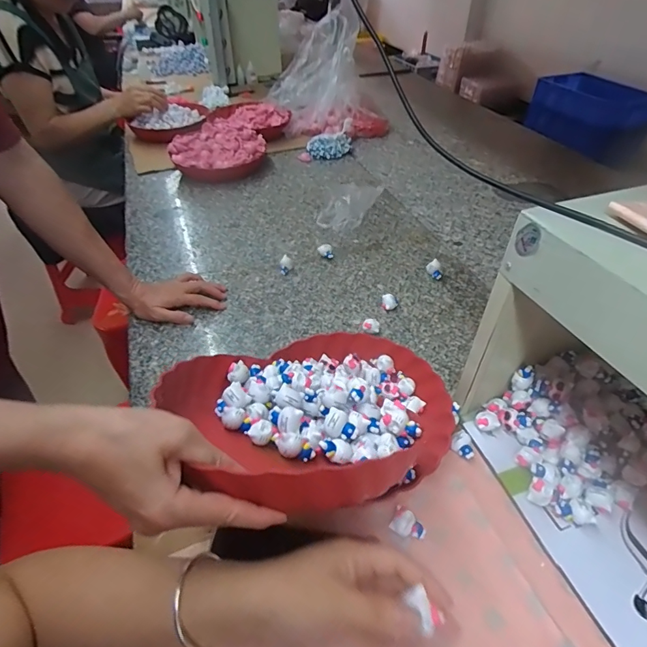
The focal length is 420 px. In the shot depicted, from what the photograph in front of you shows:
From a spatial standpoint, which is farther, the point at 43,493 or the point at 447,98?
the point at 447,98

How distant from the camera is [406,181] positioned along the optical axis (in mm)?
1043

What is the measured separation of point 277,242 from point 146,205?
33.1cm

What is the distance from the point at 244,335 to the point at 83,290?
54.92 inches

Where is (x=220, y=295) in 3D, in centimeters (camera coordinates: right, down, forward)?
(-17.4, -4.8, 71.2)

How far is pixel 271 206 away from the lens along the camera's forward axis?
0.96 metres

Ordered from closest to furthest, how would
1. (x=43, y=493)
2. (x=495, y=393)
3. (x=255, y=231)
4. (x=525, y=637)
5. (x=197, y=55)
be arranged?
(x=525, y=637) → (x=495, y=393) → (x=43, y=493) → (x=255, y=231) → (x=197, y=55)

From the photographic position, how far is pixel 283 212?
37.10 inches

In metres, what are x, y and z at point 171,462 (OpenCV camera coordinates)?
(-0.092, 0.083, 0.255)

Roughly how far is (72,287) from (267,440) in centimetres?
166.8

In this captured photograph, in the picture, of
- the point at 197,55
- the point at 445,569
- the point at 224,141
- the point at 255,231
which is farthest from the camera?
the point at 197,55

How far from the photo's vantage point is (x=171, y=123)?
1.22m

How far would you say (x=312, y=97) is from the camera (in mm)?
1244

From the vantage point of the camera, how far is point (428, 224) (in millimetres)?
895

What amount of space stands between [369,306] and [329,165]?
56.3 cm

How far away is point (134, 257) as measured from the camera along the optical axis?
794mm

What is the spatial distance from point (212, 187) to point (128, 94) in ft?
1.37

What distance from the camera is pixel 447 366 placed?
24.13 inches

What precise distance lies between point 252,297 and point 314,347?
196 millimetres

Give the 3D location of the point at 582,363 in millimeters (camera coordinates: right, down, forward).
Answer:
(303, 47, 494)

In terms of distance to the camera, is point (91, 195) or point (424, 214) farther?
point (91, 195)

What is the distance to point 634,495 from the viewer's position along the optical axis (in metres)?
0.44
